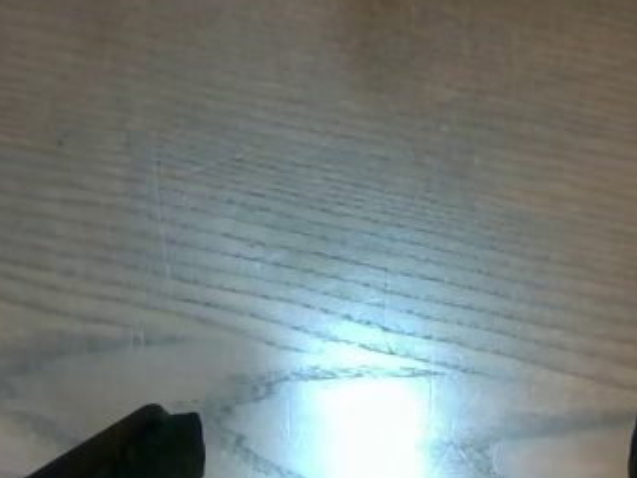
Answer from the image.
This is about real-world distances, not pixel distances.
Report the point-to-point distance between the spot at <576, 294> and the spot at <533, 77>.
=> 3.4 inches.
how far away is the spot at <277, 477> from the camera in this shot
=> 10.6 inches.
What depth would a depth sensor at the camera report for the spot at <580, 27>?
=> 7.8 inches.
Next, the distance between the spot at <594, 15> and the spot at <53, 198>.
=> 8.0 inches.
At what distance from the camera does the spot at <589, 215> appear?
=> 8.6 inches.
